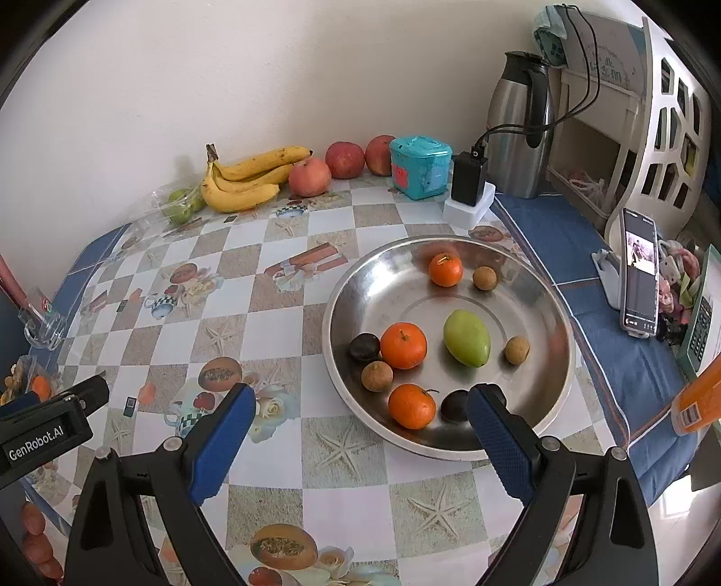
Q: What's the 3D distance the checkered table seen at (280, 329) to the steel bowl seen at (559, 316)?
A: About 28.4 cm
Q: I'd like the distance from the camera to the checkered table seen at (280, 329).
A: About 27.8 cm
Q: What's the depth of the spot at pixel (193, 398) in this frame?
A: About 23.3 cm
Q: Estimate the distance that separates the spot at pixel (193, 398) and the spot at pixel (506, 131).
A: About 47.2 cm
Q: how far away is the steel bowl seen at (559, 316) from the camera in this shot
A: About 21.9 cm
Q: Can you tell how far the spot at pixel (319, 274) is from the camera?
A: About 32.1 cm
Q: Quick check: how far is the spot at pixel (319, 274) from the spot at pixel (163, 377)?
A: About 22.4 cm
